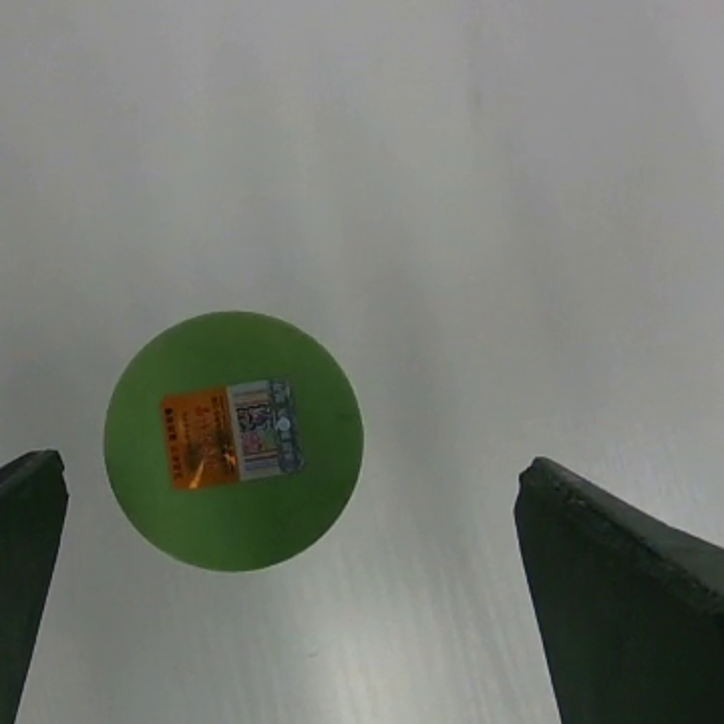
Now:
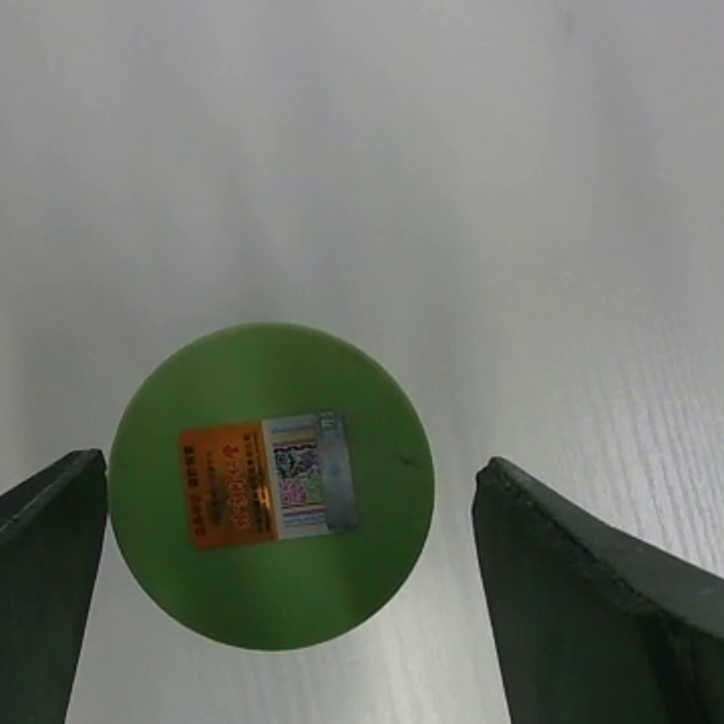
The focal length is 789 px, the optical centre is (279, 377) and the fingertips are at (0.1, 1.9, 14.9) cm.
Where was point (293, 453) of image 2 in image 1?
[251, 412]
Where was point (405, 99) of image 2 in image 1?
[344, 152]
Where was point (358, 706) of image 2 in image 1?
[321, 695]
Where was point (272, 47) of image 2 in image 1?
[231, 110]
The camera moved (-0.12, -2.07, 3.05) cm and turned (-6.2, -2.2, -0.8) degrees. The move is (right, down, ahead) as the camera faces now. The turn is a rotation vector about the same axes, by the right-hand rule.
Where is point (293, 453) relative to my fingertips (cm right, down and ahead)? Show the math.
Same point in image 1: (251, 412)
Lens distortion: small
Corrected for the turn = (251, 412) rotated by (6.2, 2.2, 0.8) degrees = (281, 326)
Disparity in y = 326 − 453 = -127 px
Pixels from centre = 326 − 377 = -51 px
Depth = (focal length × move down − pixels from centre × move ahead) ÷ disparity = (789 × (-2.07) − (-51) × 3.05) ÷ (-127) = (-1633.23 − (-155.55)) ÷ (-127) = -1477.68 ÷ (-127) = 11.6 cm
Right of the camera = (x − centre x) × depth ÷ focal length = (293 − 279) × 11.6 ÷ 789 = 0.2 cm
Down from the camera = (y − centre y) × depth ÷ focal length = (453 − 377) × 11.6 ÷ 789 = 1.1 cm
Offset = (right, down, depth) − fingertips = (0.2, 1.1, 11.6) − (0.1, 1.9, 14.9) = (0.1, -0.8, -3.3) cm
Between the fingers? no
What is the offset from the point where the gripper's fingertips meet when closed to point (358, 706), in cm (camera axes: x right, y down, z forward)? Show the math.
Same point in image 1: (321, 695)
Lens distortion: small
Corrected for the turn = (321, 695) rotated by (6.2, 2.2, 0.8) degrees = (346, 601)
Disparity in y = 601 − 706 = -105 px
Pixels from centre = 601 − 377 = 224 px
Depth = (focal length × move down − pixels from centre × move ahead) ÷ disparity = (789 × (-2.07) − 224 × 3.05) ÷ (-105) = (-1633.23 − 683.2) ÷ (-105) = -2316.43 ÷ (-105) = 22.1 cm
Right of the camera = (x − centre x) × depth ÷ focal length = (358 − 279) × 22.1 ÷ 789 = 2.2 cm
Down from the camera = (y − centre y) × depth ÷ focal length = (706 − 377) × 22.1 ÷ 789 = 9.2 cm
Offset = (right, down, depth) − fingertips = (2.2, 9.2, 22.1) − (0.1, 1.9, 14.9) = (2.1, 7.3, 7.2) cm
Between the fingers? no
